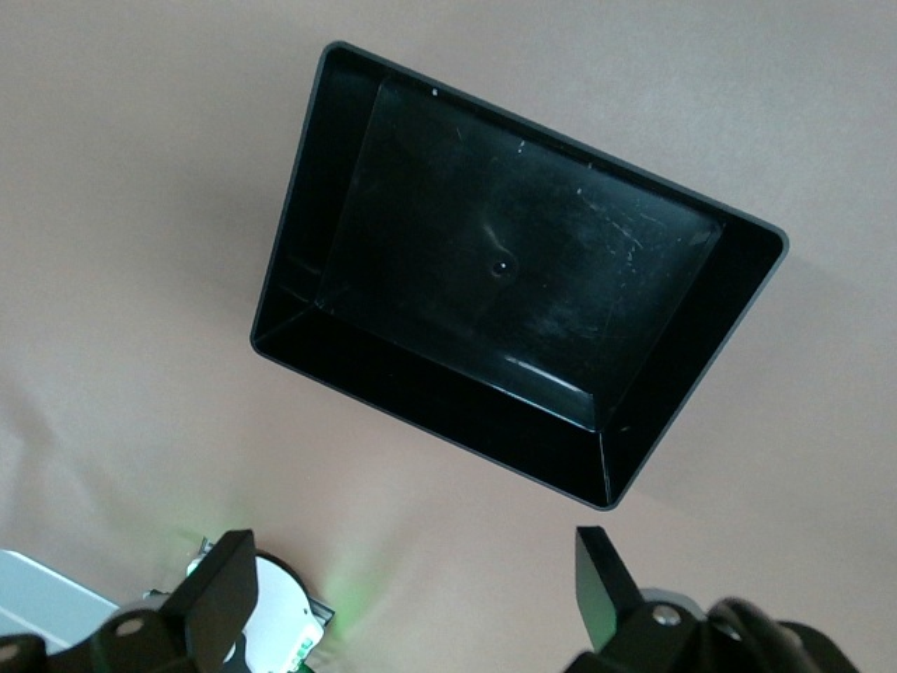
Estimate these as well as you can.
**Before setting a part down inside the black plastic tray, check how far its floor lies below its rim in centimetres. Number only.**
9

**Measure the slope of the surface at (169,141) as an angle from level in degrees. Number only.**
0

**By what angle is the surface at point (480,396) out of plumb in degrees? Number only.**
5

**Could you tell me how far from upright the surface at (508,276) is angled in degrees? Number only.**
89

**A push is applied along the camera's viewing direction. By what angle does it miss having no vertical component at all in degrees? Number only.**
66

